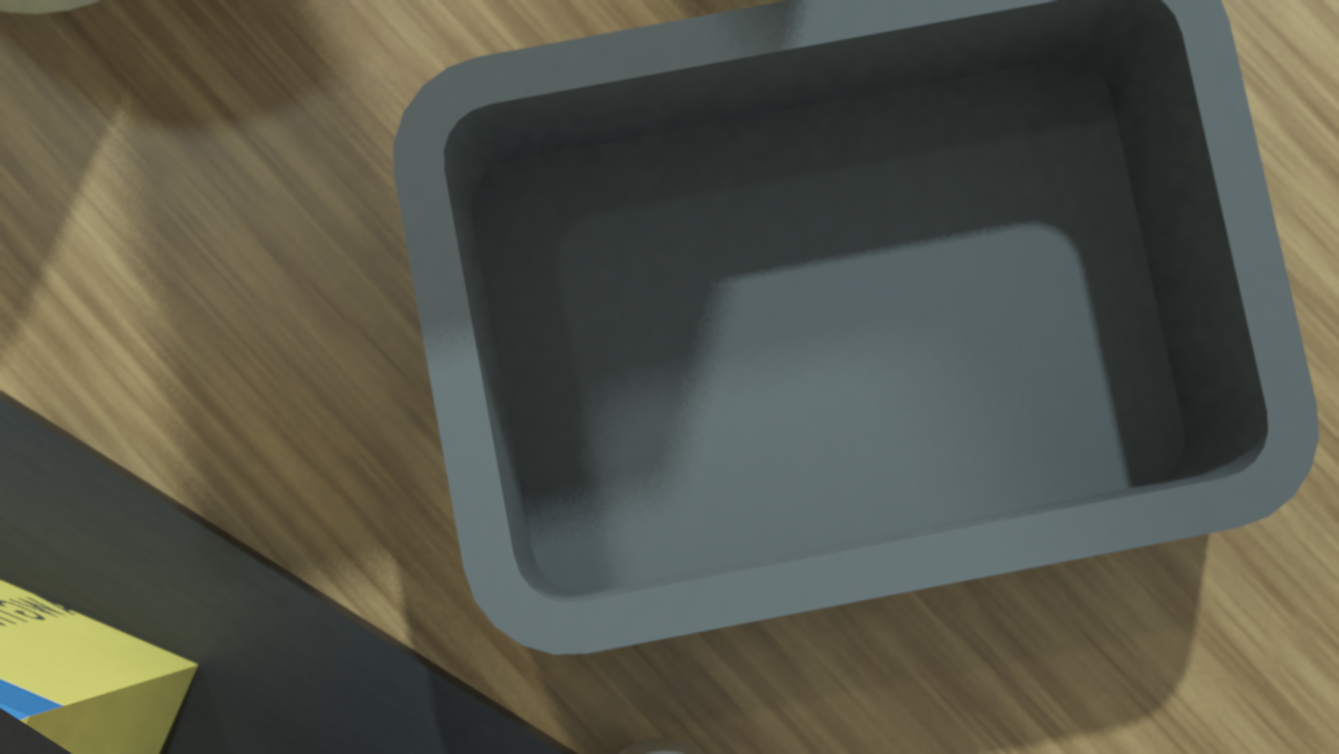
<question>Now find how far the tray at x=845, y=305 is from pixel x=742, y=185. (in inches)</question>
<answer>About 1.0 in</answer>
<question>Find the distance between pixel x=449, y=359 and pixel x=694, y=447. (in inches)</question>
<answer>About 2.0 in</answer>
<question>What distance separates the tray at x=845, y=305 from the camera (inches)?</question>
<answer>About 10.1 in</answer>
<question>Which of the two, pixel x=694, y=447 or pixel x=961, y=539, is further from the camera?</question>
<answer>Pixel x=694, y=447</answer>
<question>Tell me the distance between pixel x=408, y=333 and pixel x=961, y=539. (in inches)</question>
<answer>About 3.8 in</answer>
<question>How far does the camera sit from pixel x=408, y=333 (inches)?</question>
<answer>About 10.2 in</answer>
<question>Can you tell how far pixel x=638, y=576 is from the camera (inches)?</question>
<answer>About 10.0 in</answer>
